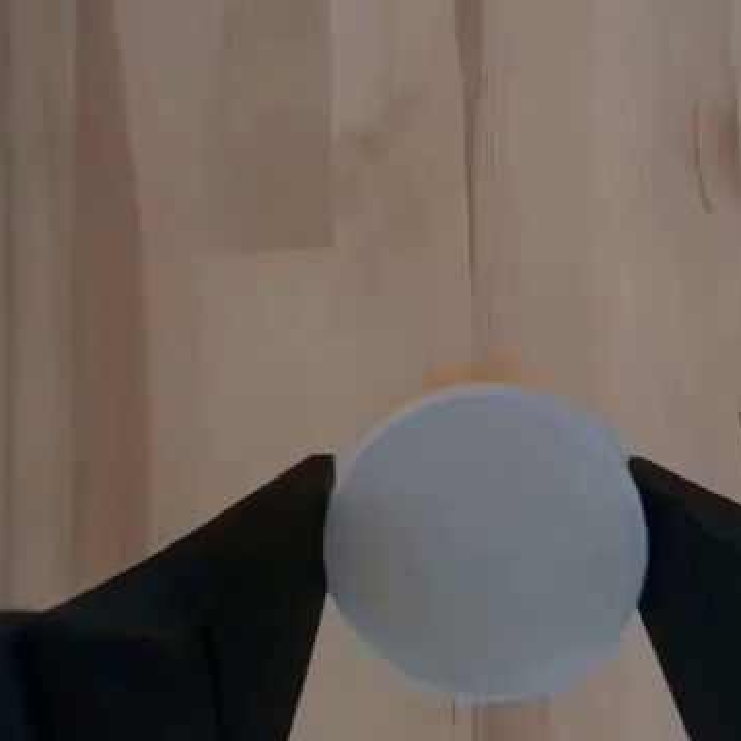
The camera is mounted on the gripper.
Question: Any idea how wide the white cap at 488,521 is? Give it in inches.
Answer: about 1.6 in

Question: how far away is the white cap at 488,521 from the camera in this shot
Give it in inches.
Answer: about 3.4 in

